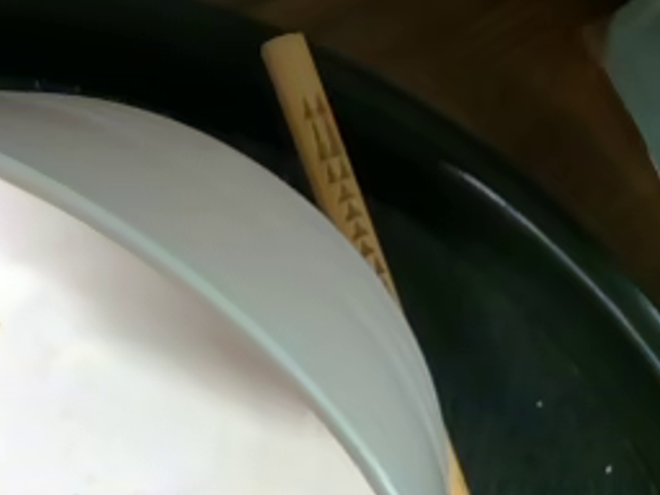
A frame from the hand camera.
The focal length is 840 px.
So how far away from us is the chopsticks located at column 333, row 140 in this picture? Tell me briefly.
The chopsticks located at column 333, row 140 sits about 153 millimetres away.

I'd like to know the distance between the point at column 228, row 137 and the point at column 47, row 339. Tell me briefly.
50 millimetres or so.

Looking at this photo, what's the depth of the pink bowl located at column 24, row 413? Tell me briefly.
Roughly 143 millimetres from the viewpoint.

I'd like the distance from the camera to the point at column 635, row 3. Tell me briefly.
Approximately 173 millimetres.

What's the distance between the pink bowl located at column 24, row 413 and the chopsticks located at column 333, row 140? Tell me briefly.
Roughly 69 millimetres in a straight line.

Estimate the true distance between the point at column 488, row 117 and the point at column 207, row 491. Tell me briefly.
They're about 96 millimetres apart.

How far away does the point at column 207, row 491 sit from the point where this was shot? Tell me briefly.
141 millimetres from the camera.

Tell me how far into the scene the point at column 228, row 137 sits, measured from the camera. Tell me briefly.
Somewhere near 165 millimetres.

